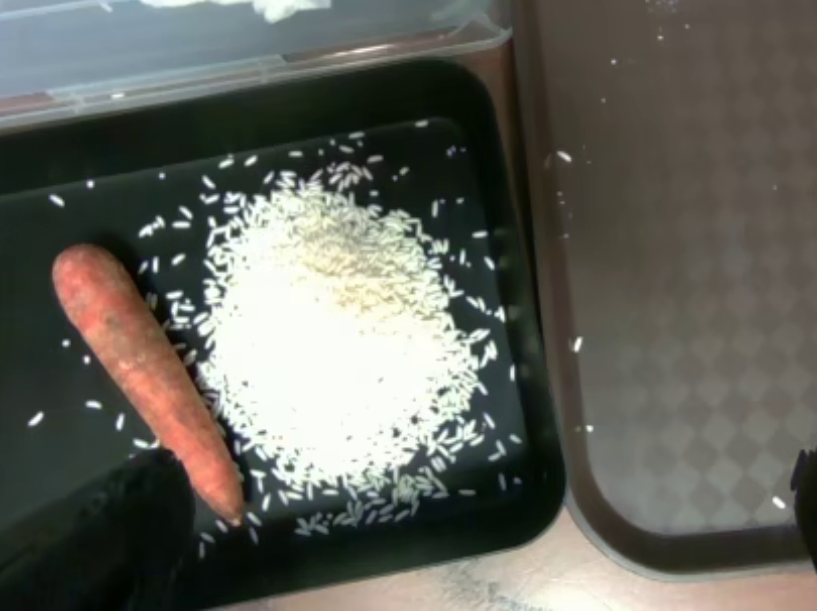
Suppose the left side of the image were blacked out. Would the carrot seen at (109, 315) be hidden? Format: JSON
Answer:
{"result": "yes"}
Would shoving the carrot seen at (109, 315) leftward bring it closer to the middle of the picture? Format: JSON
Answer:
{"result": "no"}
